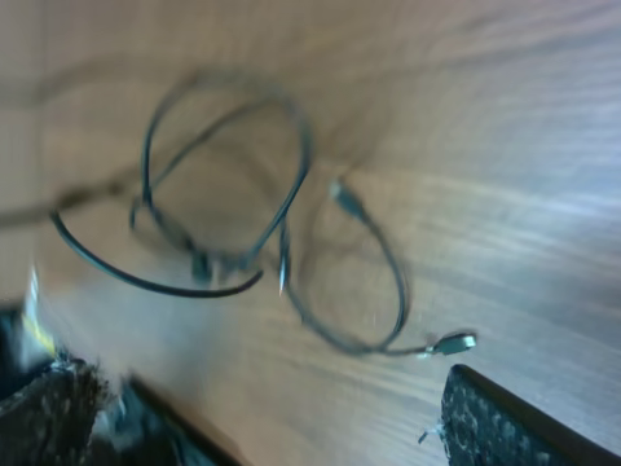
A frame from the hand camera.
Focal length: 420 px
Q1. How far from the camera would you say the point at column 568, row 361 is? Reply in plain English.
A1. I'd say 29.7 cm.

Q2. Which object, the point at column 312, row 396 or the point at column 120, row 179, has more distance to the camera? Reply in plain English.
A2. I think the point at column 120, row 179.

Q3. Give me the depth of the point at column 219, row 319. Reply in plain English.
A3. That's 50.9 cm.

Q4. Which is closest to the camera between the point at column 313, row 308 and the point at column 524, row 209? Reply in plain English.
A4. Closer: the point at column 524, row 209

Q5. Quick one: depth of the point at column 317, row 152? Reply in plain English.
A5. Roughly 41.3 cm from the viewpoint.

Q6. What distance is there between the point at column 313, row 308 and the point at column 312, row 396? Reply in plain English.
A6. Just about 9.1 cm.

